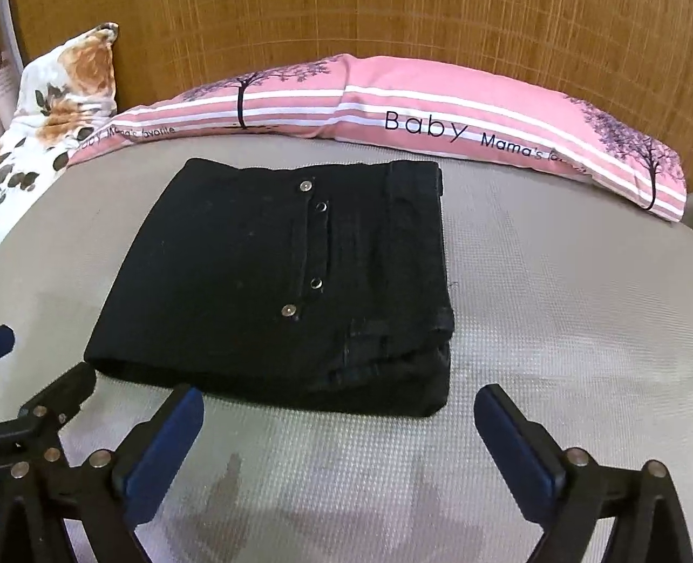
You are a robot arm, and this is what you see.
point column 192, row 398 or point column 532, row 146 in front: point column 192, row 398
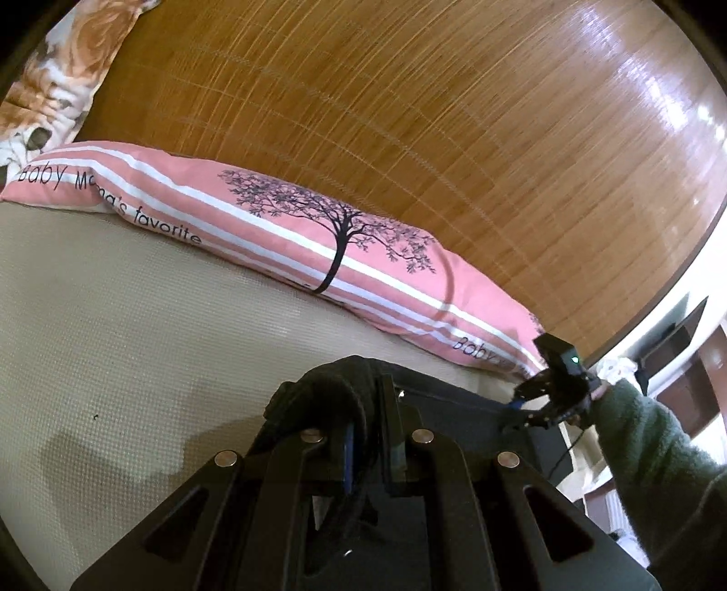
point column 308, row 196 or point column 425, row 233 in front: point column 308, row 196
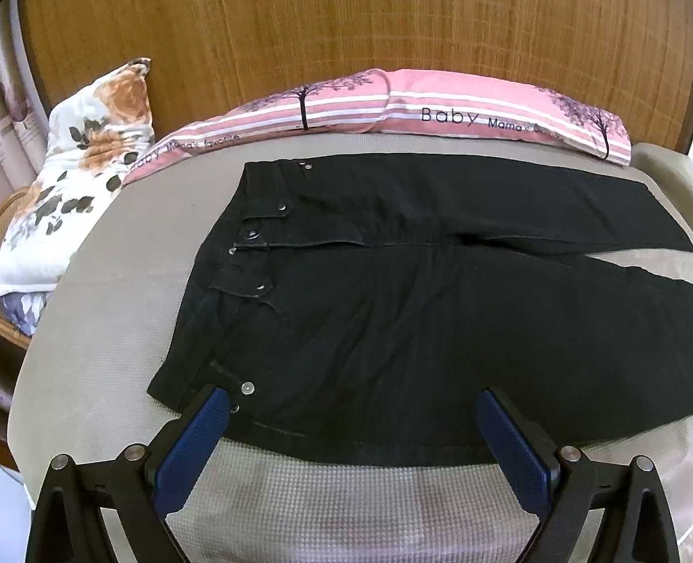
point column 220, row 213 or point column 485, row 377 in front: point column 485, row 377
